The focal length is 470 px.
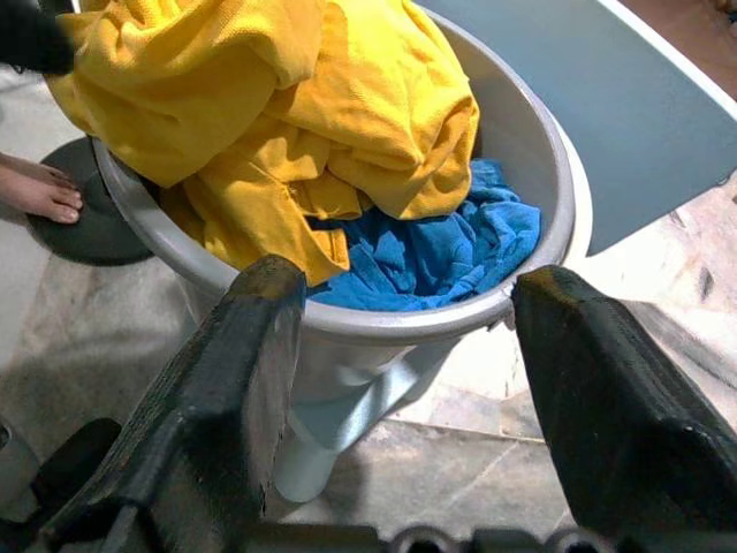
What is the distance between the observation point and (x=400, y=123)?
280 mm

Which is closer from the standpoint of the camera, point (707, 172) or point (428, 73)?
point (428, 73)

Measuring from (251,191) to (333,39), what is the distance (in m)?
0.098

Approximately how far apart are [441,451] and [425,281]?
0.579 metres

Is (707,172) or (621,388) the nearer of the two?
(621,388)

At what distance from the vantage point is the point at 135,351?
77.8 centimetres

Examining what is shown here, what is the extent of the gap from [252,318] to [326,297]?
8.95 inches

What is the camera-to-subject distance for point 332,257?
30.0 centimetres

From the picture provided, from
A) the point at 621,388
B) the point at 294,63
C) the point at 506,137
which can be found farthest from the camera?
the point at 506,137

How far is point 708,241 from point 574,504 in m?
1.486

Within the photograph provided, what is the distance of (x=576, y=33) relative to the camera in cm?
39.2

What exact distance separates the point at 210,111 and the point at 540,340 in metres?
0.193

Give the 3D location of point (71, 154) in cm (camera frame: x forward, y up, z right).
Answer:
(90.7, 23.3, -57.5)

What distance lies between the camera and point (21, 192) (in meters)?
0.808

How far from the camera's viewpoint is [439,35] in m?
0.322

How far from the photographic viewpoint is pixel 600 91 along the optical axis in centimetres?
39.6

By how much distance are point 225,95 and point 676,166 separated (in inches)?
14.03

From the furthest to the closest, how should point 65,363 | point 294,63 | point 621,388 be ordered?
point 65,363
point 294,63
point 621,388

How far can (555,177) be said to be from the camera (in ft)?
1.129

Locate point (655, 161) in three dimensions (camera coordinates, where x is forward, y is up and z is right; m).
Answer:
(0.388, 0.094, 0.240)

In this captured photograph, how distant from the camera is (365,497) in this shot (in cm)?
75.4

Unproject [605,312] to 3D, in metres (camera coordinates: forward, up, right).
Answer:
(0.075, -0.006, 0.038)

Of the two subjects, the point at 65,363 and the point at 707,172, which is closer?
the point at 707,172
